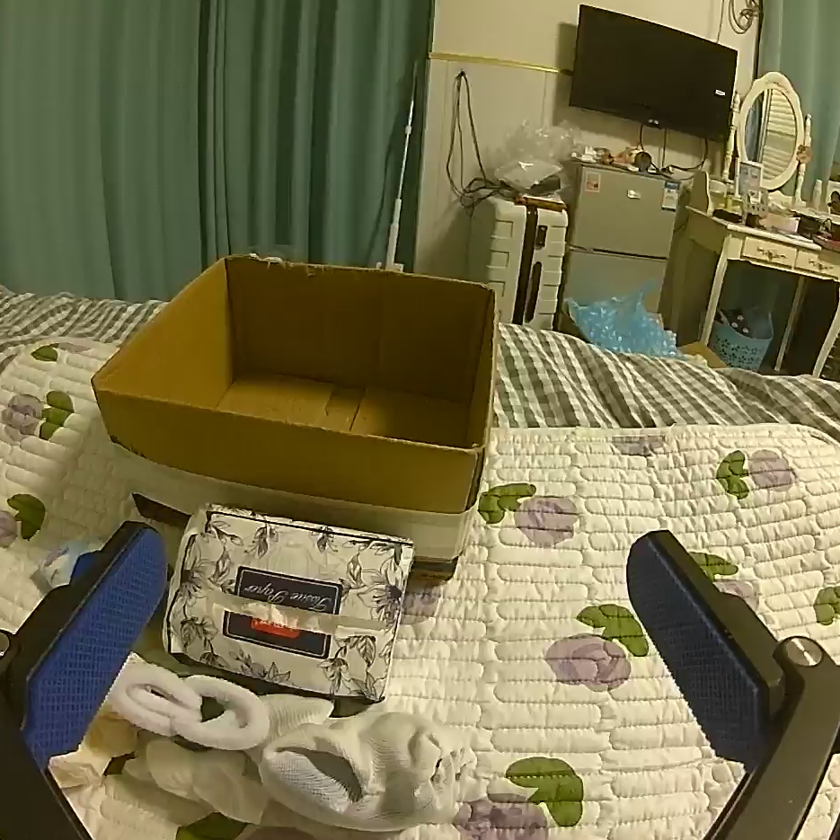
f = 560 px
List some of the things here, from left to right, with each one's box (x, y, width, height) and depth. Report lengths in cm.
brown cardboard box: [93, 256, 403, 260], 46.5 cm
white sock: [127, 738, 143, 86], 18.1 cm
tissue pack: [164, 505, 249, 197], 24.1 cm
white sock: [251, 711, 223, 120], 16.7 cm
white sock: [252, 694, 82, 68], 21.1 cm
gray refrigerator: [562, 164, 119, 147], 177.9 cm
black flat-screen television: [570, 5, 168, 136], 180.8 cm
oval mirror: [735, 73, 68, 117], 184.2 cm

